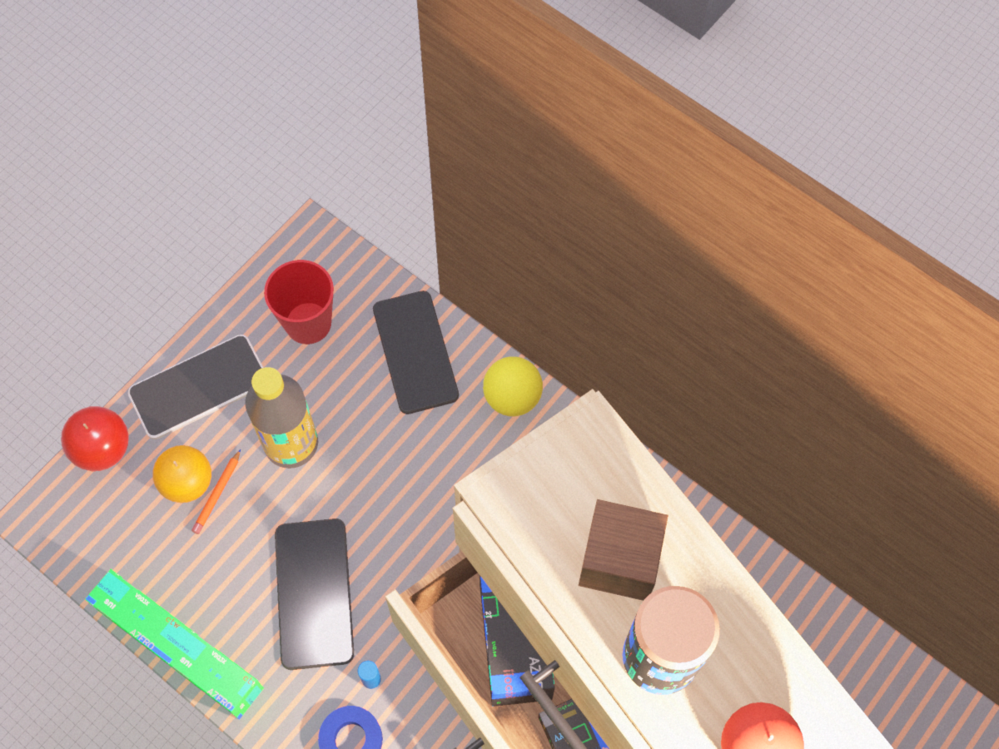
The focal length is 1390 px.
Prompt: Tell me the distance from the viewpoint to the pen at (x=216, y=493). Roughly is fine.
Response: 1.5 metres

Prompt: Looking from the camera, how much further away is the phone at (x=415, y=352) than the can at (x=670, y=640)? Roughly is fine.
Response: 0.5 metres

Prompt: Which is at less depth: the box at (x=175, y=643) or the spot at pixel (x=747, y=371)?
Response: the box at (x=175, y=643)

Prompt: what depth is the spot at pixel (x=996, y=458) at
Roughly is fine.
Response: 1.5 metres

